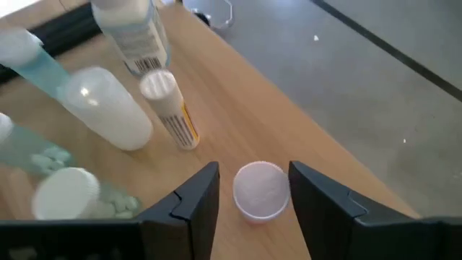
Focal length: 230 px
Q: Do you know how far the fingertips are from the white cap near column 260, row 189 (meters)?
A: 0.009 meters
